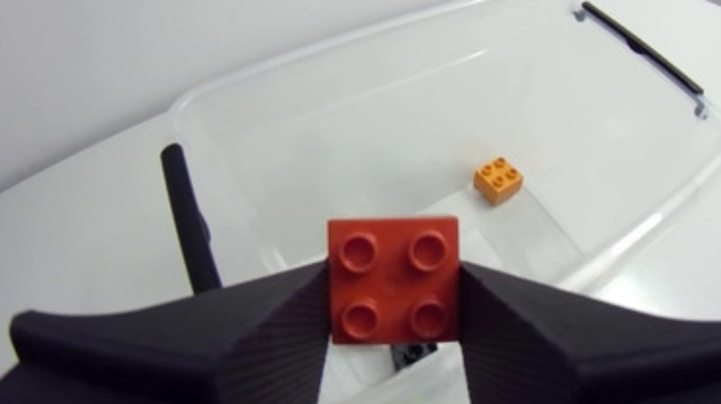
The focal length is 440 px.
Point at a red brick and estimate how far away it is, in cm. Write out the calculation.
Position in the image: (395, 279)
Endpoints: (393, 217), (393, 345)
Apparent span = 345 - 217 = 128 px
True span ≈ 3.1 cm
Depth = focal length * true span / apparent span = 440 * 3.1 / 128 = 10.7 cm
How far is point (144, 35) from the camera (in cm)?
41.2
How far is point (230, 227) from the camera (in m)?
0.22
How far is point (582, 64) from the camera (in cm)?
29.0
